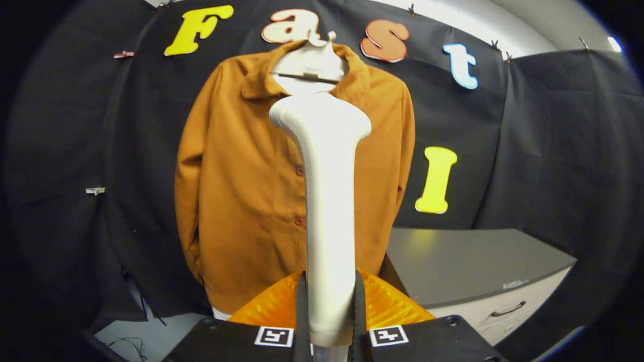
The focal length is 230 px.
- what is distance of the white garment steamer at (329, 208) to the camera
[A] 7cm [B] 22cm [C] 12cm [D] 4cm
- C
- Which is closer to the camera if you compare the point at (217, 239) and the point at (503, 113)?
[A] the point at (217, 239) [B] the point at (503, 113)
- A
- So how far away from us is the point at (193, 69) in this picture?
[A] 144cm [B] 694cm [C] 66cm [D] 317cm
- C
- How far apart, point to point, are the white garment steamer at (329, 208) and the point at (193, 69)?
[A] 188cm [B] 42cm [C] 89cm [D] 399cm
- C
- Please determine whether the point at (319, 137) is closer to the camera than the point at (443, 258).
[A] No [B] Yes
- B
